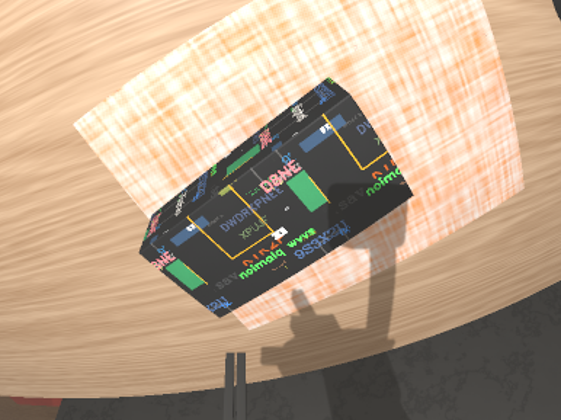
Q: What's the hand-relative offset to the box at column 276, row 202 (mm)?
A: 22 millimeters right, 13 millimeters up, 98 millimeters forward
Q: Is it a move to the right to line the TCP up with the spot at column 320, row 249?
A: yes
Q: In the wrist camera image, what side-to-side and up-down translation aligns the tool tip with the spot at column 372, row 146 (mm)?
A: 73 millimeters right, 49 millimeters up
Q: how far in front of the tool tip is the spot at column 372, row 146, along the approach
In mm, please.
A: 97 millimeters
